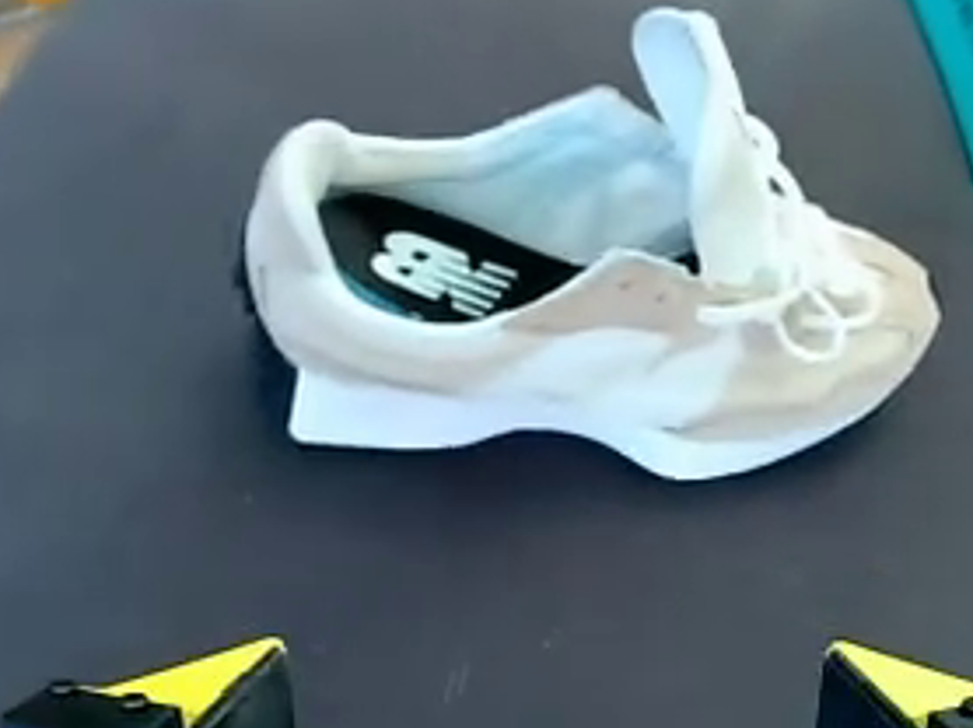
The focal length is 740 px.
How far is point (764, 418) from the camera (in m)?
0.277
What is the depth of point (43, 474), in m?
0.262
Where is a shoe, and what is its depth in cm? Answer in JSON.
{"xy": [621, 278], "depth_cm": 21.5}
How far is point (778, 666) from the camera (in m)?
0.276
